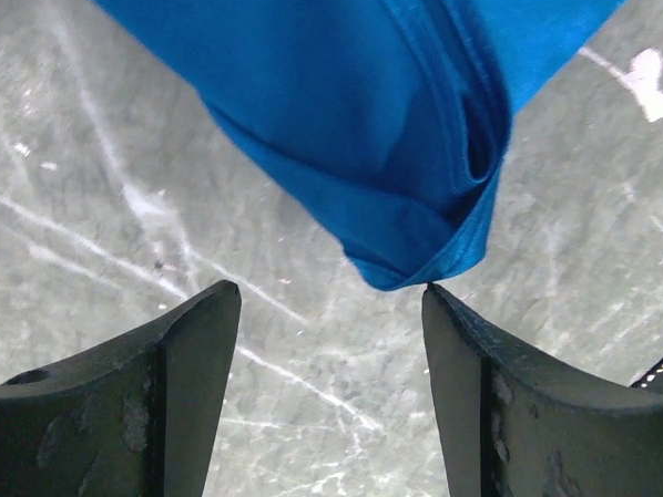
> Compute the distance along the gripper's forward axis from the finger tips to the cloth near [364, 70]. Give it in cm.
around 4.6 centimeters
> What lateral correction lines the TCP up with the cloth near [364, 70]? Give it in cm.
right by 1.0 centimeters
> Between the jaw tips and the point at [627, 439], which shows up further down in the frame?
the point at [627, 439]
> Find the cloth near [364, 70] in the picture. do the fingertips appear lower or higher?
lower
